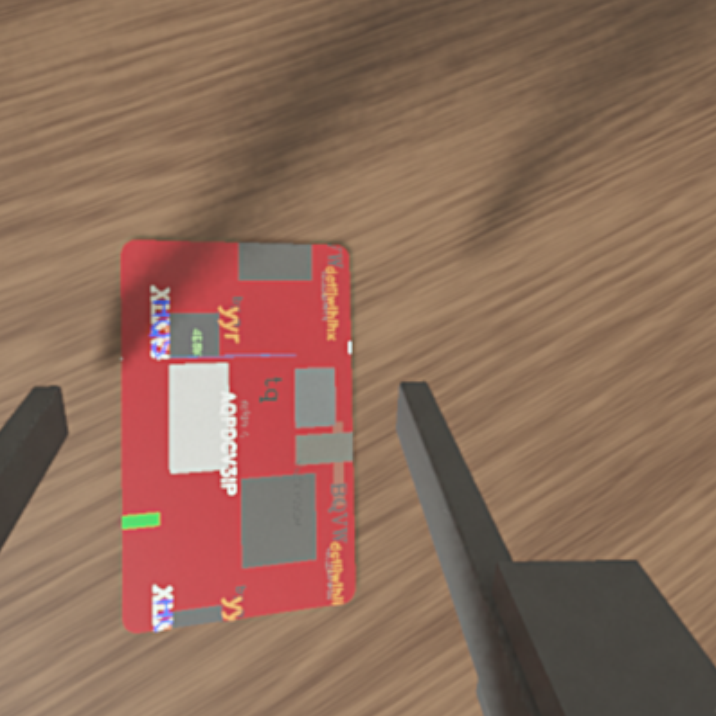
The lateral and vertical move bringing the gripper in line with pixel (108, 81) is 0.029 m left and 0.060 m up.
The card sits 0.021 m from the gripper's fingertips.
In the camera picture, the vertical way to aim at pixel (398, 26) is up.
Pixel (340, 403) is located 0.035 m from the end effector's fingertips.
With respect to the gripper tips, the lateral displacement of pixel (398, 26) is 0.040 m right.
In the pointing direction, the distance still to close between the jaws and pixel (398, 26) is 0.066 m.
